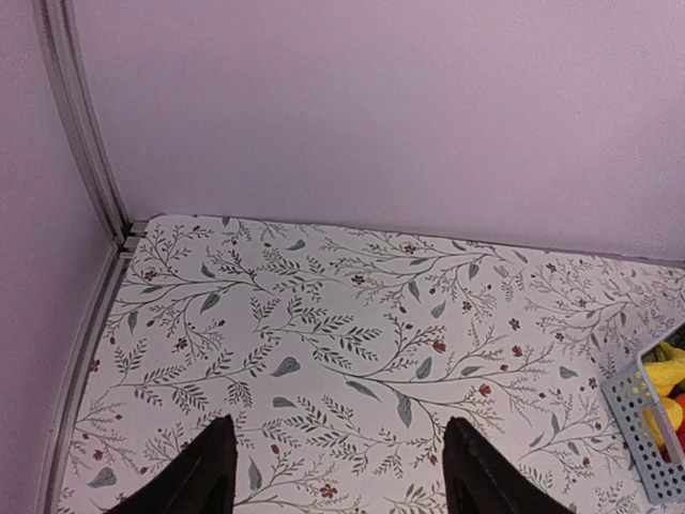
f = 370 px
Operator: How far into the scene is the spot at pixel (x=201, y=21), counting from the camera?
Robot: Somewhere near 29.0 centimeters.
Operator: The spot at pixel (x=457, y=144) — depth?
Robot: The camera is 40.9 centimeters from the spot at pixel (x=457, y=144).
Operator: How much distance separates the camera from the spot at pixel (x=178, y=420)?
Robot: Estimated at 30.7 centimeters.
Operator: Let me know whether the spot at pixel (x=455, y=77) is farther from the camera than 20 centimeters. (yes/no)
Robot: yes
